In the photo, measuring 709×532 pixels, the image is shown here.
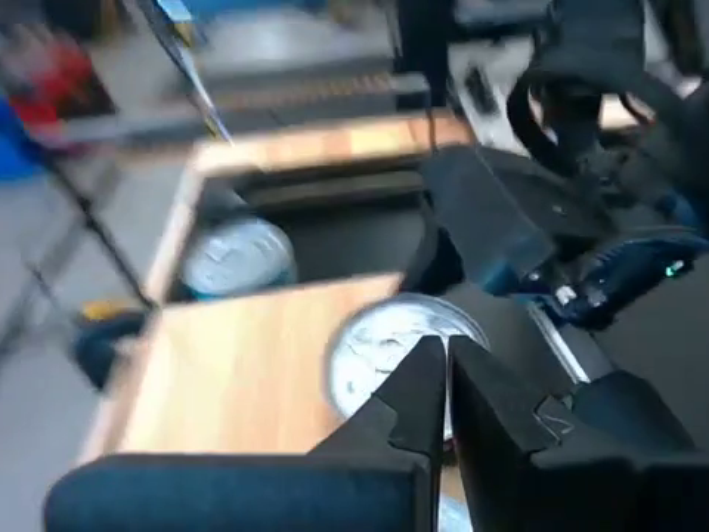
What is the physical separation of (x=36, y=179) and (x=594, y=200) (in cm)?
261.7

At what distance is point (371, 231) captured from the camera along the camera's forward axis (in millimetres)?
436

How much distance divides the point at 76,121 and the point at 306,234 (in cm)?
247.1

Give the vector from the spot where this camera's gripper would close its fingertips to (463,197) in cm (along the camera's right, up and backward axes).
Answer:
(1.9, 4.5, -6.6)

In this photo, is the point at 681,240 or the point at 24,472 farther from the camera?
the point at 24,472

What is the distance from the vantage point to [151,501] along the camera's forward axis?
36mm

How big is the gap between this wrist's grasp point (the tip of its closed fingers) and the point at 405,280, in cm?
16.2

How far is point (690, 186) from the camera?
0.525 ft

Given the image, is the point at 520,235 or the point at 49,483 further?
the point at 49,483

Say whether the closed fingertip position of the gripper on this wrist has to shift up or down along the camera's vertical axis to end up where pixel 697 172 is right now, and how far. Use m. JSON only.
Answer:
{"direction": "up", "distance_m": 0.053}

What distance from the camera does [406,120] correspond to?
576 mm

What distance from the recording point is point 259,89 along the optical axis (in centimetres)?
257.1

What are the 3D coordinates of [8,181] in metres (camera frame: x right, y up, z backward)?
(-1.549, 0.382, -2.307)

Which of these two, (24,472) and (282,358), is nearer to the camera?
(282,358)

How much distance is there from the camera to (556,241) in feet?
0.479

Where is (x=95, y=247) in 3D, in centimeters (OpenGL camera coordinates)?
(-94.6, 6.7, -185.5)

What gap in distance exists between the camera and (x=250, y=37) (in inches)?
125.11

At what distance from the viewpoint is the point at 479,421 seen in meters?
0.076

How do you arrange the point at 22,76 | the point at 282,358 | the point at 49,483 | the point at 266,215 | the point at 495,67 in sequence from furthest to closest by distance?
the point at 22,76 → the point at 49,483 → the point at 495,67 → the point at 266,215 → the point at 282,358

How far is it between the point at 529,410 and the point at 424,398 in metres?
0.015

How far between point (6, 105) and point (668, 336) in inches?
108.50

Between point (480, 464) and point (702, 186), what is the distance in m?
0.142

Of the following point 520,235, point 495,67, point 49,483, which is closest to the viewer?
point 520,235

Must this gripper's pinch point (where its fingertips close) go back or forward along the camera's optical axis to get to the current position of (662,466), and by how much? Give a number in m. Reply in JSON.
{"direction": "back", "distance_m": 0.076}

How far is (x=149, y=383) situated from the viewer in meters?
0.302

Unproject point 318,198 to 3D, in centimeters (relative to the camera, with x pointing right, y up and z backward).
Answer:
(-3.4, 6.5, -47.3)

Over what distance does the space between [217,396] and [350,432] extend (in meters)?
0.244
